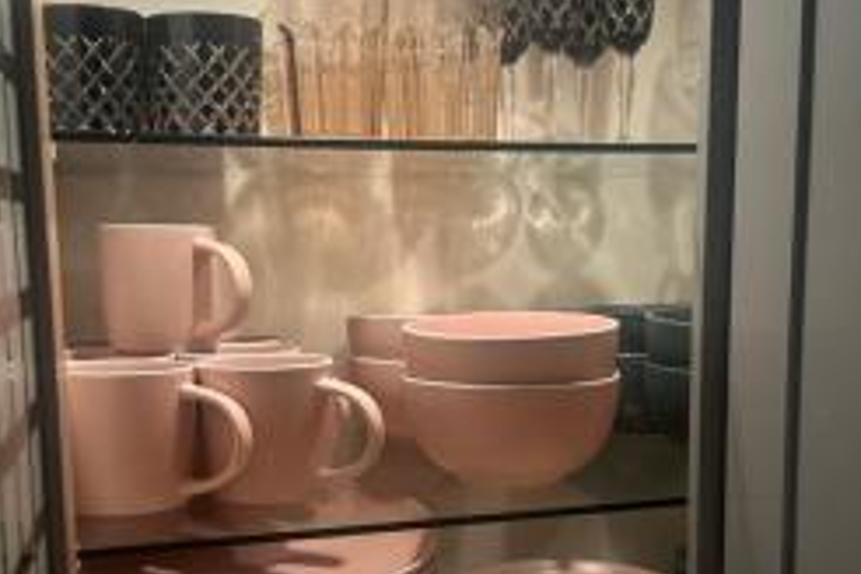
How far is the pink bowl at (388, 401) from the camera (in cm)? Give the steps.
Edge pixels: (376, 358), (387, 439)
Physical span ~ 7.2 cm
Span in the image = sqrt((387 - 376)**2 + (439 - 358)**2) = 82 px
Focal length ~ 1190 px
Depth = focal length * physical span / span in the image = 1190 * 7.2 / 82 = 104.5 cm
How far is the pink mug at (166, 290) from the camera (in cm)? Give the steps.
Edge pixels: (99, 288), (252, 288)
Physical span ~ 11.6 cm
Span in the image = 252 - 99 = 153 px
Depth = focal length * physical span / span in the image = 1190 * 11.6 / 153 = 90.2 cm
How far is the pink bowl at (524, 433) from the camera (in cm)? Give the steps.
Edge pixels: (406, 422), (615, 418)
Physical span ~ 15.6 cm
Span in the image = sqrt((615 - 406)**2 + (422 - 418)**2) = 209 px
Depth = focal length * physical span / span in the image = 1190 * 15.6 / 209 = 88.8 cm
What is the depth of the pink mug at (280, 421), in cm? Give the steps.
Edge pixels: (196, 362), (375, 461)
Physical span ~ 14.7 cm
Span in the image = sqrt((375 - 196)**2 + (461 - 362)**2) = 205 px
Depth = focal length * physical span / span in the image = 1190 * 14.7 / 205 = 85.3 cm
